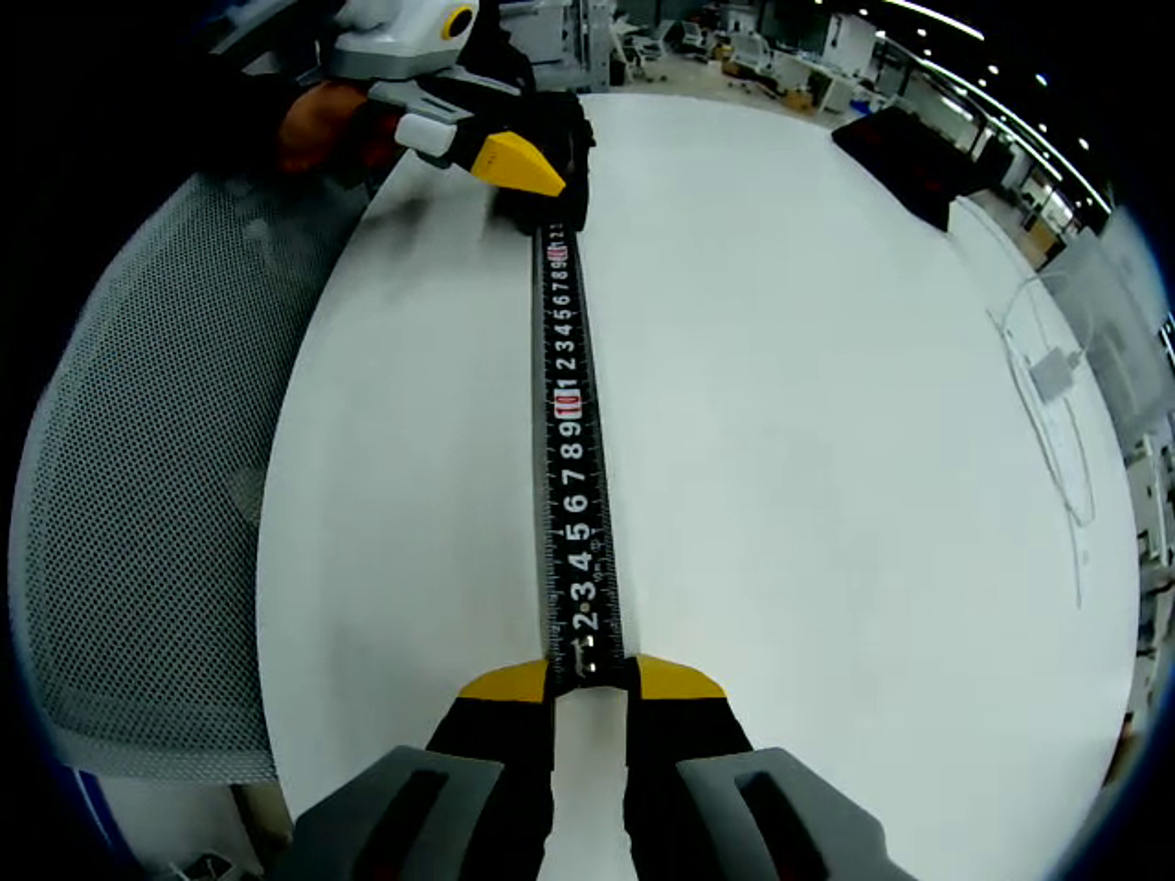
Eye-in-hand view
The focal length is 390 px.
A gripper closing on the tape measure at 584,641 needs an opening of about 2.2 cm.
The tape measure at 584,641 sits 10.7 cm from the camera.
